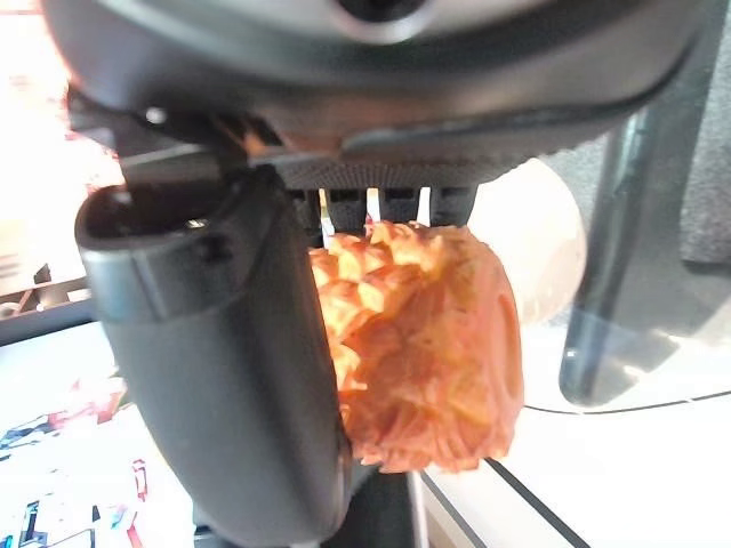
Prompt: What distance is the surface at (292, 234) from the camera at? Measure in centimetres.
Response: About 5.5 cm.

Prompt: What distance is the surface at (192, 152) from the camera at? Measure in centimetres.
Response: About 4.7 cm.

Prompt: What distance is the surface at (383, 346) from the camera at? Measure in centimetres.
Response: About 9.0 cm.

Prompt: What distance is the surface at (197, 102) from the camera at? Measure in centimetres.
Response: About 4.5 cm.

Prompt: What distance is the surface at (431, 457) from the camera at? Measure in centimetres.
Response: About 8.9 cm.

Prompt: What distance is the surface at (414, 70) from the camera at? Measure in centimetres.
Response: About 4.1 cm.

